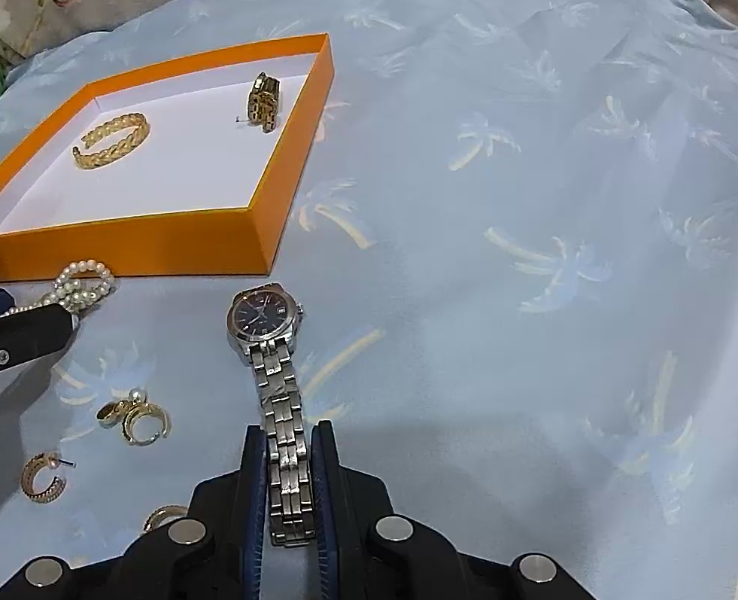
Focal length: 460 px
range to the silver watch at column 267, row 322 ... 15 cm
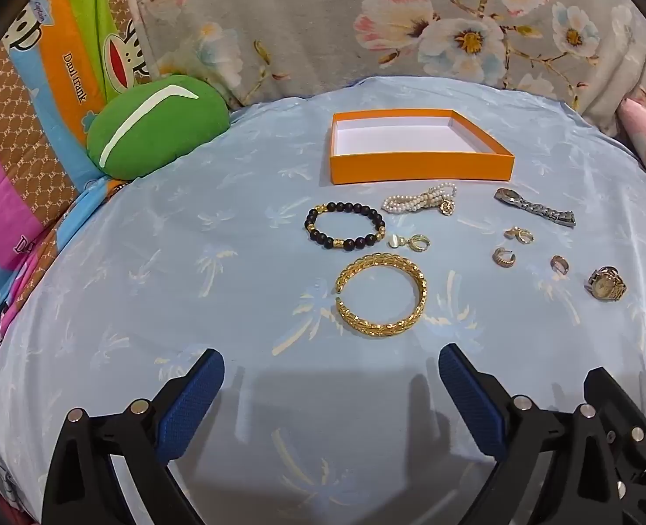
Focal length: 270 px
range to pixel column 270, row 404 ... 12 cm
